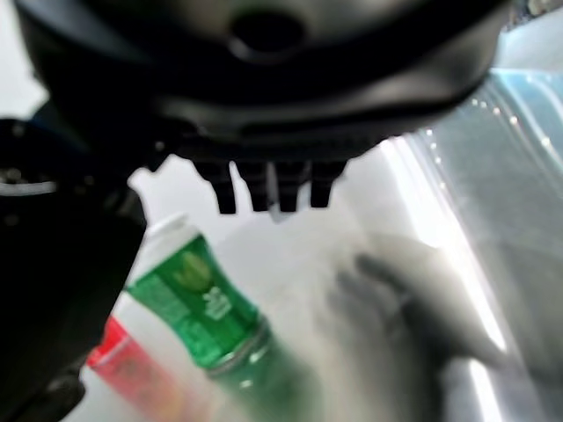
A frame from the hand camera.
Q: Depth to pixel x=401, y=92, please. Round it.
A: 6 centimeters
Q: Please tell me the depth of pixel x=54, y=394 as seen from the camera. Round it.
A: 7 centimeters
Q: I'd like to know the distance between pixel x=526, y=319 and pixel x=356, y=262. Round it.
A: 10 centimeters
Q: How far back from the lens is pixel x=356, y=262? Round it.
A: 19 centimeters
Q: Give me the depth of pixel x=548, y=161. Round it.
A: 15 centimeters
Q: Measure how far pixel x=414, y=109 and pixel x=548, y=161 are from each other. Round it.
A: 15 centimeters
